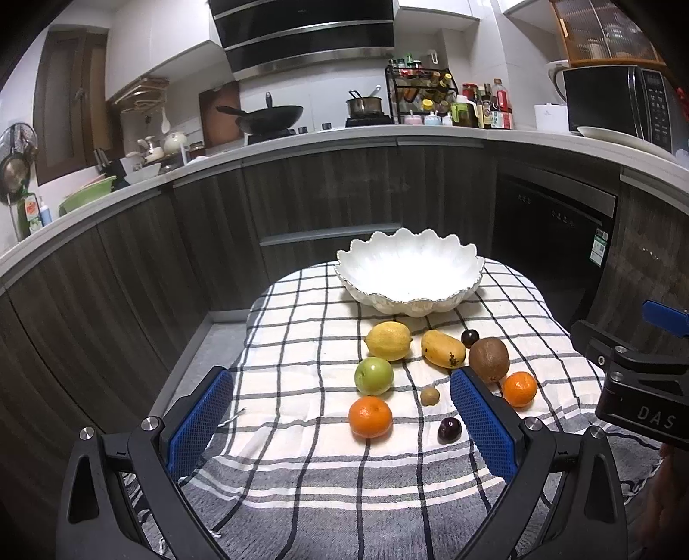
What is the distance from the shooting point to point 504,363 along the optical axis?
276mm

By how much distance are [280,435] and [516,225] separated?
3.136 ft

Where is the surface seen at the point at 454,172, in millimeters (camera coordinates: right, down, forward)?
(435, -467, 881)

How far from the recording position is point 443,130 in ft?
2.570

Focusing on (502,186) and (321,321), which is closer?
(321,321)

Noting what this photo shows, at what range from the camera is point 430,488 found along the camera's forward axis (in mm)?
195

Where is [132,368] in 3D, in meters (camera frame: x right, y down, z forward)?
(-0.717, 0.258, 0.674)

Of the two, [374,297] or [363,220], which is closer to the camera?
[374,297]

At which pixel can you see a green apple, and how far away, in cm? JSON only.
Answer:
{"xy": [373, 376], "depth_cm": 29.5}

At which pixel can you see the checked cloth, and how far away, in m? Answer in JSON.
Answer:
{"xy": [302, 345], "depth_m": 0.410}

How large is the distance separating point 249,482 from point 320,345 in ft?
0.772

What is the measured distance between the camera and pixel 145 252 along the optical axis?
2.626 ft

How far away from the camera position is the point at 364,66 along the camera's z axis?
41.70 inches

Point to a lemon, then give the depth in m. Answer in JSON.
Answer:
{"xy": [389, 340], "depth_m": 0.338}

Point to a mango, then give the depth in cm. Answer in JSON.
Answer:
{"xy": [442, 348], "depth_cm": 32.4}

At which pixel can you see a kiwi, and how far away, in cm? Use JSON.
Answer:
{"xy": [489, 360], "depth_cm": 28.1}

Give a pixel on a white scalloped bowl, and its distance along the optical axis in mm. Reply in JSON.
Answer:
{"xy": [409, 272], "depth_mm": 563}

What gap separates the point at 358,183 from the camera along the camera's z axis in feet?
3.044

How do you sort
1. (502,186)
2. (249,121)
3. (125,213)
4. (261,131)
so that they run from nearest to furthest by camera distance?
(125,213) < (502,186) < (249,121) < (261,131)

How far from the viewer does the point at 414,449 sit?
9.30 inches

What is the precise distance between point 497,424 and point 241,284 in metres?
1.217

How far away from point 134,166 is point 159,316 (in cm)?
100.3

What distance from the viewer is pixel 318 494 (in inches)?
8.11
